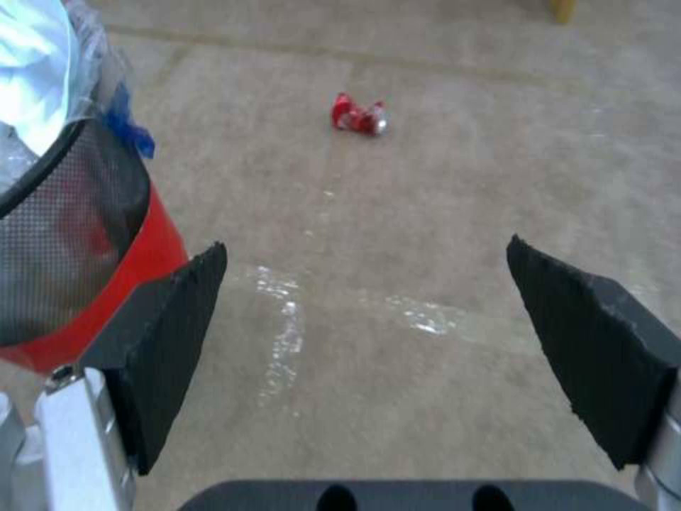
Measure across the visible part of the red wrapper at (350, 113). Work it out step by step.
Real size ~ 12.5 cm
Edges: (331, 108), (386, 122)
Size in pixels = sqrt((386 - 331)**2 + (122 - 108)**2) = 57 px
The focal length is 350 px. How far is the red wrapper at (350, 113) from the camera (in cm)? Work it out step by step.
Distance from the camera = focal length * real size / size in pixels = 350 * 12.5 / 57 = 76.8 cm
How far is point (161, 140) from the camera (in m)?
0.797
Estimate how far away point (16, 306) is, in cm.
26.1
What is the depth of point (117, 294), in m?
0.324
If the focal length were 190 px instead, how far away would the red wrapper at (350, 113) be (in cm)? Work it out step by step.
Distance from the camera = focal length * real size / size in pixels = 190 * 12.5 / 57 = 41.7 cm
